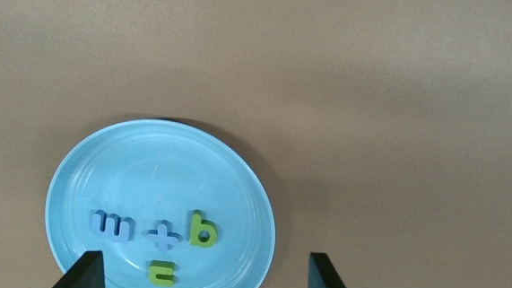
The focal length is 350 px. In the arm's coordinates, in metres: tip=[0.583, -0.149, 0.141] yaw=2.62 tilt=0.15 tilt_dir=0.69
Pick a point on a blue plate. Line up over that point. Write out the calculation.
Blue plate: at (234, 181)
Going straight down, the gripper lands at: (224, 175)
Offset right in the picture ≈ 0.008 m
Offset up in the picture ≈ -0.004 m
Picture right, in the arm's axes = (cos(yaw), sin(yaw)) = (cos(2.62), sin(2.62)) = (-0.867, 0.498)
Picture up, in the arm's axes = (-sin(yaw), cos(yaw)) = (-0.498, -0.867)
Move = offset right * picture right + offset up * picture up = 0.008 * (-0.867, 0.498) + (-0.004) * (-0.498, -0.867) = (-0.005, 0.007) m
Target = tip + move = (0.583, -0.149) + (-0.005, 0.007) = (0.578, -0.142) m
Length of the move = sqrt((-0.005)^2 + 0.007^2) = 0.009 m
Already lined up (within 0.02 m)? 0.009 < 0.02, so yes
